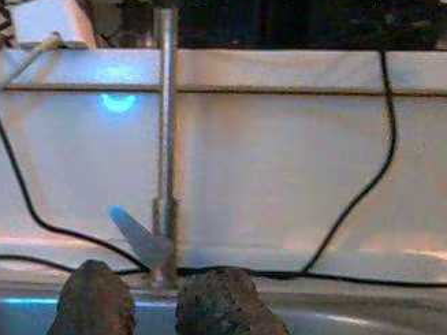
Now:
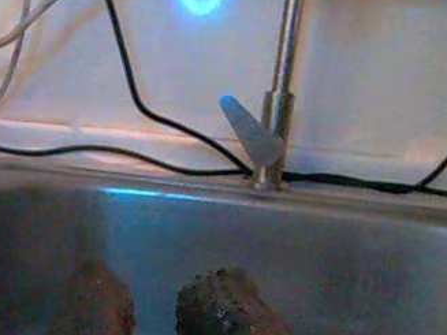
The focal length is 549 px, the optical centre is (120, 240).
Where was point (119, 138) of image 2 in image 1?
[26, 246]
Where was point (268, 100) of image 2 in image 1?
[155, 206]
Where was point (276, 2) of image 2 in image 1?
[152, 118]
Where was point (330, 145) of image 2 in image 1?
[219, 239]
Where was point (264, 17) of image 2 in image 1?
[146, 131]
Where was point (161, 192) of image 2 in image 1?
hidden
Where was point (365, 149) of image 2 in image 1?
[251, 241]
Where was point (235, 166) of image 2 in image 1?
[134, 265]
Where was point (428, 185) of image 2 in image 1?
[310, 270]
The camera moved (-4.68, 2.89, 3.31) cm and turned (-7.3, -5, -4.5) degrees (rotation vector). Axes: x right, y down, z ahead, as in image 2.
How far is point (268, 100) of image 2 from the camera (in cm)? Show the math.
Match in image 1: (155, 206)
Lens distortion: small
Corrected for the turn = (155, 206) rotated by (7.3, 5, 4.5) degrees = (210, 139)
Shift in x = 210 - 268 = -58 px
Pixels from centre = 210 - 120 = 90 px
Depth = (focal length * move right - pixels from centre * move ahead) / shift = (549 * (-4.68) - 90 * 3.31) / (-58) = (-2569.32 - 297.9) / (-58) = -2867.22 / (-58) = 49.4 cm
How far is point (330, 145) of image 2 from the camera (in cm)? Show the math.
Match in image 1: (219, 239)
Lens distortion: small
Corrected for the turn = (219, 239) rotated by (7.3, 5, 4.5) degrees = (273, 178)
Shift in x = 273 - 330 = -57 px
Pixels from centre = 273 - 120 = 153 px
Depth = (focal length * move right - pixels from centre * move ahead) / shift = (549 * (-4.68) - 153 * 3.31) / (-57) = (-2569.32 - 506.43) / (-57) = -3075.75 / (-57) = 54.0 cm
